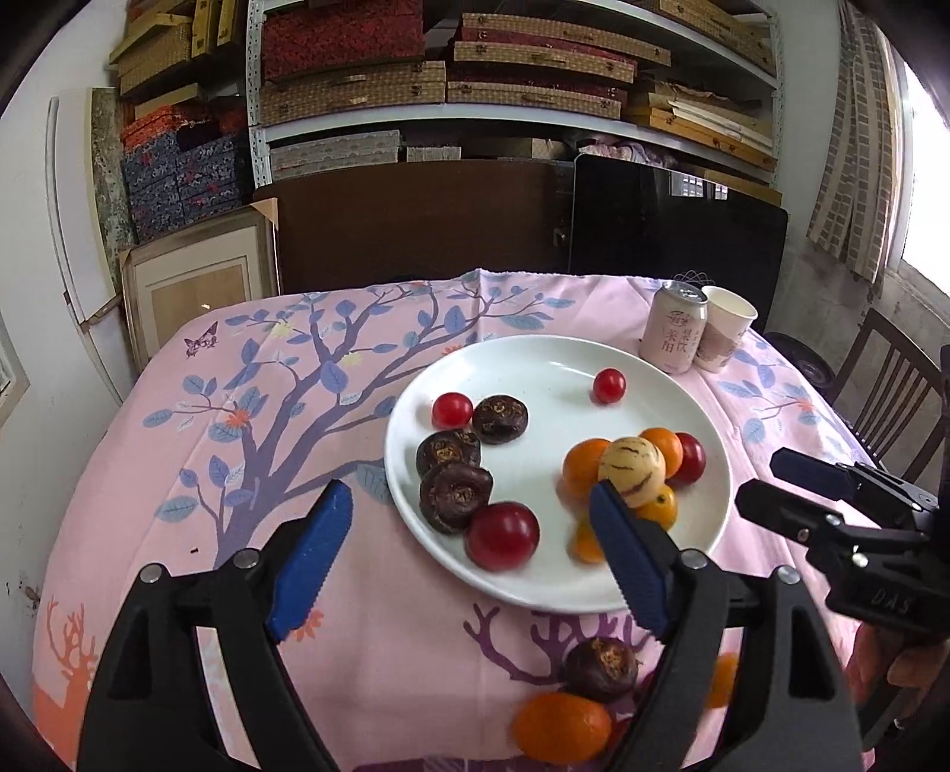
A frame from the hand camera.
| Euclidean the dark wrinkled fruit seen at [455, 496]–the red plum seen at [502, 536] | 0.038 m |
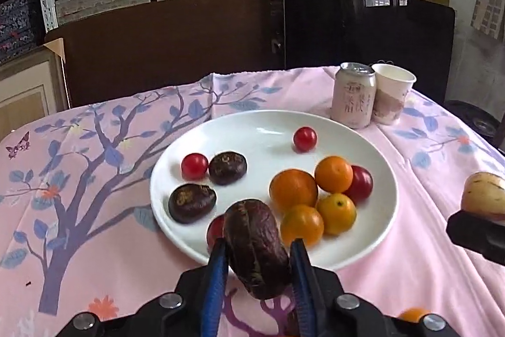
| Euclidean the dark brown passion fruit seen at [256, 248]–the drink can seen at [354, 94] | 0.340 m |
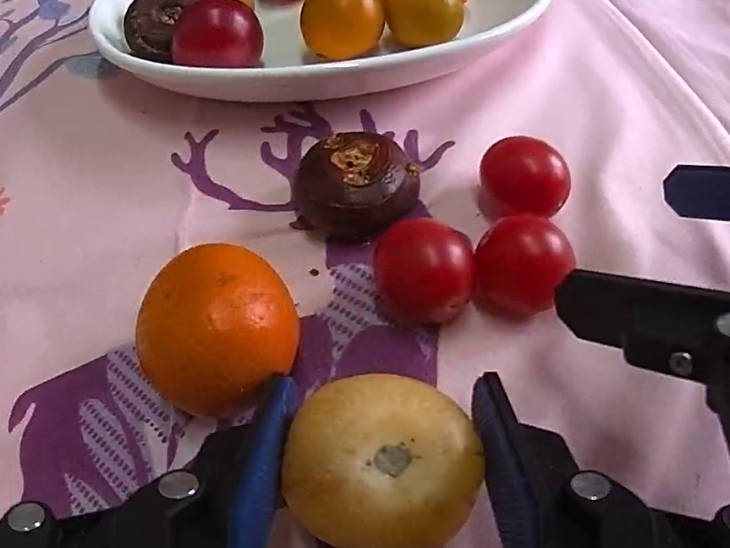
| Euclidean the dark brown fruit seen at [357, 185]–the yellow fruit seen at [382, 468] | 0.092 m |
